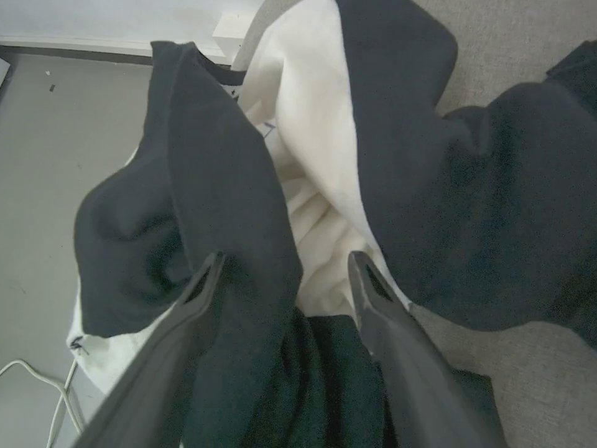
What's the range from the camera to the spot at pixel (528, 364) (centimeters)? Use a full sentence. Relative to the camera, the spot at pixel (528, 364) sits at a depth of 13.4 cm.
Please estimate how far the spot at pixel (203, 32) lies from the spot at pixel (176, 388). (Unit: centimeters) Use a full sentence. distance from the spot at pixel (203, 32) to the spot at pixel (176, 388) is roughly 73.1 cm
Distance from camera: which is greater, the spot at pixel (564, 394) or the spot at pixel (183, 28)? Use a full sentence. Between the spot at pixel (564, 394) and the spot at pixel (183, 28), the object deeper in the scene is the spot at pixel (183, 28).
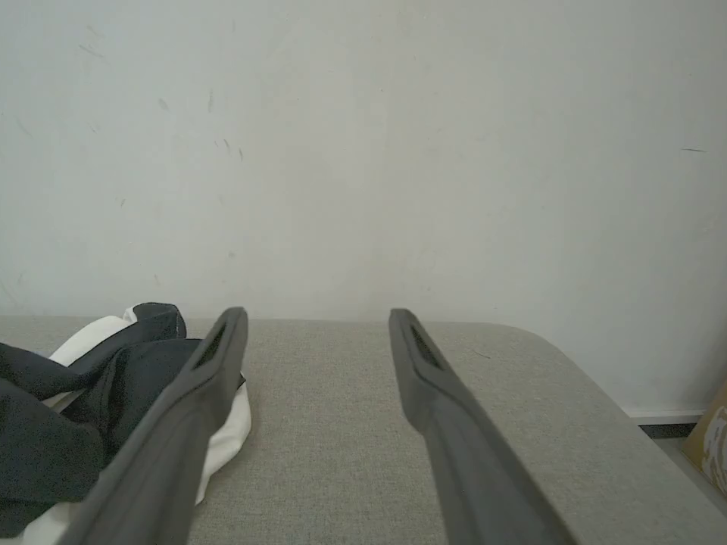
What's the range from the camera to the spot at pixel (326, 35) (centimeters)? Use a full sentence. Relative to the camera, the spot at pixel (326, 35) sits at a depth of 44.4 cm.
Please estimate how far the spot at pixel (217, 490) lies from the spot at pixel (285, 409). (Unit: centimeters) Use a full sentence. distance from the spot at pixel (217, 490) to the spot at pixel (285, 409) is roughly 8.8 cm
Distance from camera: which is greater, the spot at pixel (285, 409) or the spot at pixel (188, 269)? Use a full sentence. Between the spot at pixel (285, 409) and the spot at pixel (188, 269), the object deeper in the scene is the spot at pixel (188, 269).
